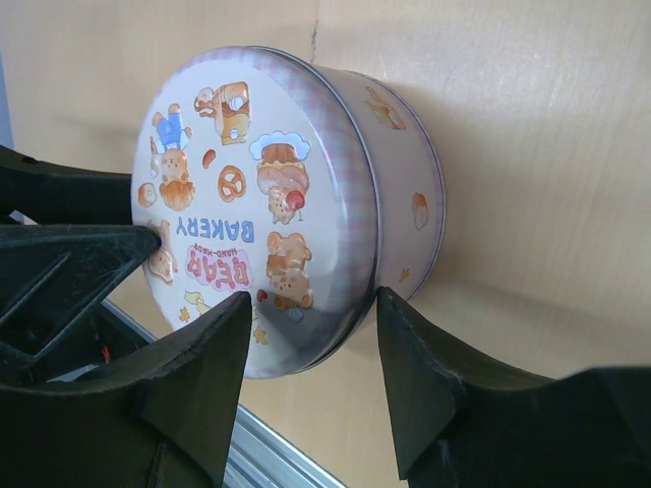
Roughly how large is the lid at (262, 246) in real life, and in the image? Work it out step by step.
Physical size ≈ 12.2 cm
Edge pixels: (220, 49), (290, 373)
Size in pixels = √((290 - 220)² + (373 - 49)²) = 331 px
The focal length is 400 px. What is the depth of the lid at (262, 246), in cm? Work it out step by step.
Depth = focal length · physical size / size in pixels = 400 · 12.2 / 331 = 14.7 cm
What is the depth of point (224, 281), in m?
0.161
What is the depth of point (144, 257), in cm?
18.5
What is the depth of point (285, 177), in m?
0.134
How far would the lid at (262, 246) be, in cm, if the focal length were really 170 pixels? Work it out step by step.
Depth = focal length · physical size / size in pixels = 170 · 12.2 / 331 = 6.3 cm
